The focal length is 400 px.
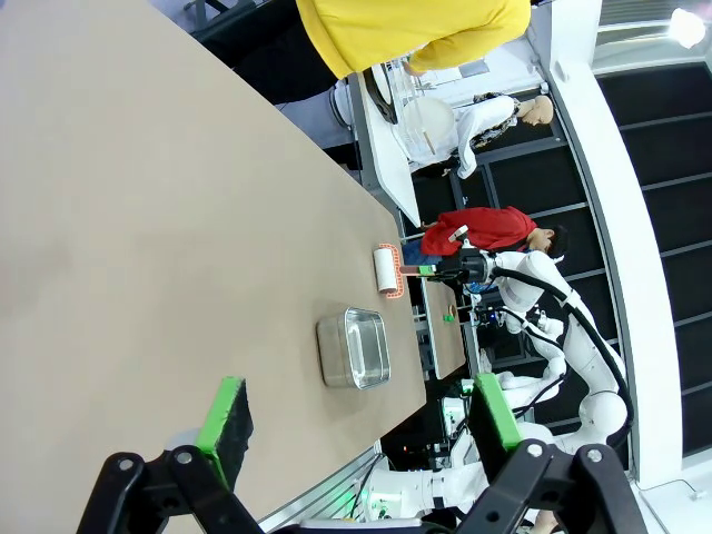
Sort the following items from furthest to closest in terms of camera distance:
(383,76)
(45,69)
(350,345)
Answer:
(383,76), (350,345), (45,69)

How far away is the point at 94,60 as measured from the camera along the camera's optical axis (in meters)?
0.287

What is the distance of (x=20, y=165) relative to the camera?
0.710 ft

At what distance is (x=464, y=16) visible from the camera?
0.860 m

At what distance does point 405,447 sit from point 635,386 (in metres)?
3.190

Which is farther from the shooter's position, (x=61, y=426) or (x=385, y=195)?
(x=385, y=195)

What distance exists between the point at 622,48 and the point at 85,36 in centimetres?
579.2

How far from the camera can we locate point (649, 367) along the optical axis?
11.609 feet

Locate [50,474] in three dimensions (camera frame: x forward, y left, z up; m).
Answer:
(0.192, 0.206, -0.136)

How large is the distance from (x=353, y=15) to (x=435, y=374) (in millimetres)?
1689

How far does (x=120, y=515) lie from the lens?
73 millimetres

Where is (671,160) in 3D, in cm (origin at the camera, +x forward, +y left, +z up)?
(369.6, -383.2, 136.2)

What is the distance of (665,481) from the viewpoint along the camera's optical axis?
10.601 feet

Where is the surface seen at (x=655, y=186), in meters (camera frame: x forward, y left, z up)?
(3.745, -3.528, 1.019)

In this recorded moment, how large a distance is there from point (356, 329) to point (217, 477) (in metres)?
0.587

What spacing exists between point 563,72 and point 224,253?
5229mm

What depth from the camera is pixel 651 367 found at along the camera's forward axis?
3.526 meters

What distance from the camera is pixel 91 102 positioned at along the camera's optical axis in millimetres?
286

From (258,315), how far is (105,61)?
33.6 cm

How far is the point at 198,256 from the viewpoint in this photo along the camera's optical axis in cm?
39.9

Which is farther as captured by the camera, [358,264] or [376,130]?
[376,130]

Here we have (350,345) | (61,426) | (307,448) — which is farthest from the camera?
(350,345)

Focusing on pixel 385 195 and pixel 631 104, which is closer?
pixel 385 195
